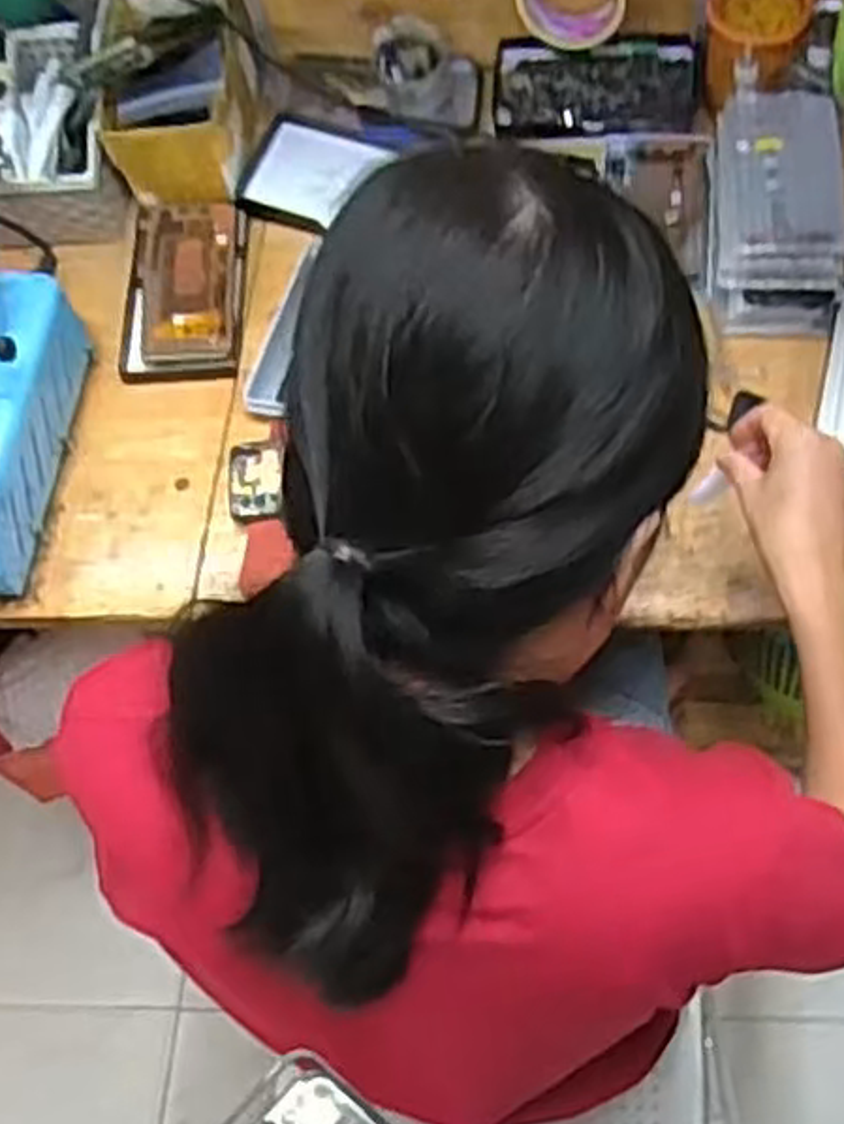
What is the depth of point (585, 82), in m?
1.002
